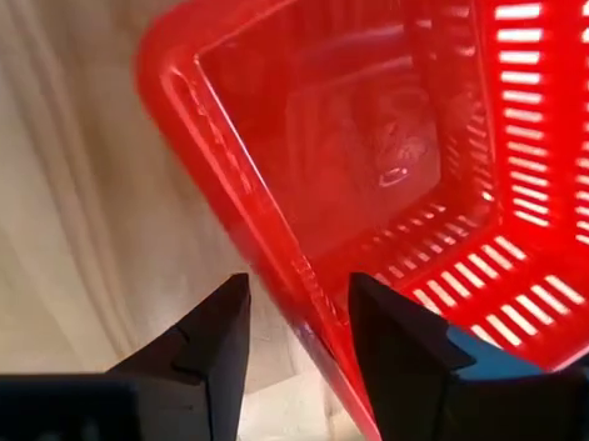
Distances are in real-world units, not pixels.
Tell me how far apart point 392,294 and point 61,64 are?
0.10 meters

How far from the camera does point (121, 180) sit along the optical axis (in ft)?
0.38

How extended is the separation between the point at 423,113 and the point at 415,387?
10.3 centimetres

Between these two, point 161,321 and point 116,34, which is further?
point 161,321

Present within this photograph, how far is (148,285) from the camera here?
0.442 feet

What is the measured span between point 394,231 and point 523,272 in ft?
0.16

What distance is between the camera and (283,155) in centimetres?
13.1

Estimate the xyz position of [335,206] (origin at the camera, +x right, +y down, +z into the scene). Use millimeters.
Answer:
(15, -5, 150)

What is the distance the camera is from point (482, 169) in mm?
156

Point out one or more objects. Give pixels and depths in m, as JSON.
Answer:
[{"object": "red basket", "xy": [409, 183], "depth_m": 0.158}]

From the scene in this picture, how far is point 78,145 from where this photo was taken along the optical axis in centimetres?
10.6

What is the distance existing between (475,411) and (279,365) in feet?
0.44

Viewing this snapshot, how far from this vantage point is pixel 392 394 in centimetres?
8.1

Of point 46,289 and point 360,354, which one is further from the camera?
point 46,289

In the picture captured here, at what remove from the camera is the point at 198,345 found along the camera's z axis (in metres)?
0.07

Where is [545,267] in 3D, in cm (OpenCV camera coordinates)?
(9.3, 1.8, 15.6)

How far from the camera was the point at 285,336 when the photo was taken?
174 millimetres

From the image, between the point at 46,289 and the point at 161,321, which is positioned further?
the point at 161,321
